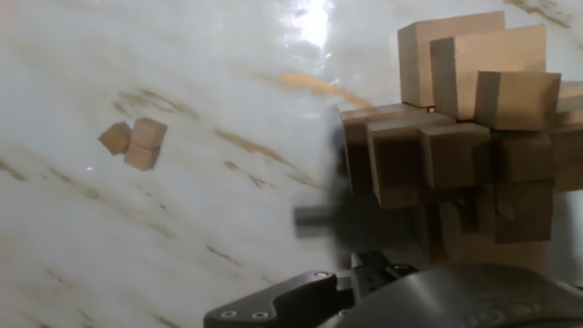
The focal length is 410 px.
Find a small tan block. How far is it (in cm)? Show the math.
Pixel: (114, 138)
Edges: (108, 148), (130, 126)
Span in the image = sqrt((130 - 108)^2 + (148 - 126)^2) = 31 px
True span ≈ 2.6 cm
Depth = focal length * true span / span in the image = 410 * 2.6 / 31 = 34.4 cm
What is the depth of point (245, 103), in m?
0.354
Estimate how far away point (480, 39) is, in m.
0.228
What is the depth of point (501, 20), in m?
0.272
